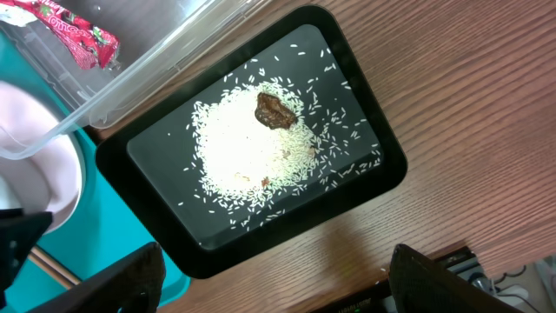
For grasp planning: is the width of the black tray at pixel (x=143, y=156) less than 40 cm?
Yes
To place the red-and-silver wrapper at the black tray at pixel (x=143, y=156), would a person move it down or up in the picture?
Down
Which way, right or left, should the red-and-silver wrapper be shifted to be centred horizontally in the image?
Right
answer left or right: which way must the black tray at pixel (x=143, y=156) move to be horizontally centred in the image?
Right
